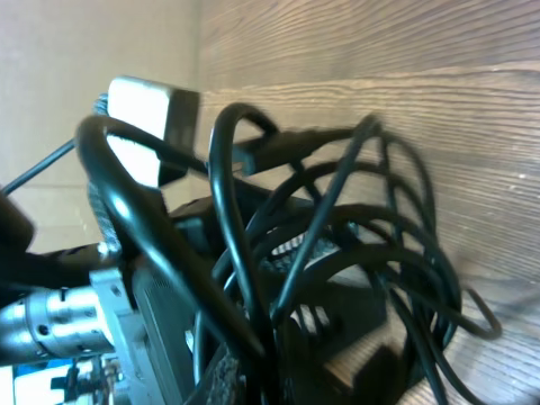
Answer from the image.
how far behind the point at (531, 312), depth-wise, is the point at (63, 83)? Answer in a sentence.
The camera's distance to the point at (63, 83) is greater than its distance to the point at (531, 312) by 44.7cm.

